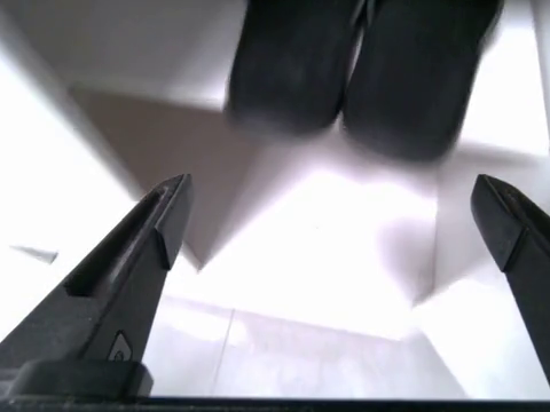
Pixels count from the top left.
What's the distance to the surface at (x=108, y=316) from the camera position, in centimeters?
Roughly 7.3 cm.

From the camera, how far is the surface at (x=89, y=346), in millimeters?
The surface at (x=89, y=346) sits about 67 mm away.

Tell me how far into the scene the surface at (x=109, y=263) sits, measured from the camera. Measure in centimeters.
Around 8.5 cm.

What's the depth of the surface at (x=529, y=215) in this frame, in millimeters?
About 92 mm from the camera.

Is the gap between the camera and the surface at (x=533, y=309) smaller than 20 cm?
Yes.

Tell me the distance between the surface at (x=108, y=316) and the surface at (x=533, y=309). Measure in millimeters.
They're about 96 mm apart.

